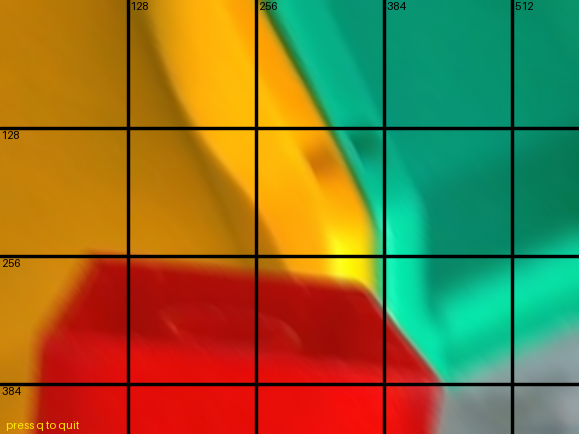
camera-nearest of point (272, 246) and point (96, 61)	Point (272, 246).
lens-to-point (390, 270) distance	0.19 m.
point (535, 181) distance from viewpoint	0.28 m.
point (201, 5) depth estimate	0.20 m.
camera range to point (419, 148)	0.27 m.
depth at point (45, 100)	0.25 m.
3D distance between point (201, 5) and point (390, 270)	0.07 m.
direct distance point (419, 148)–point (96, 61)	0.10 m.
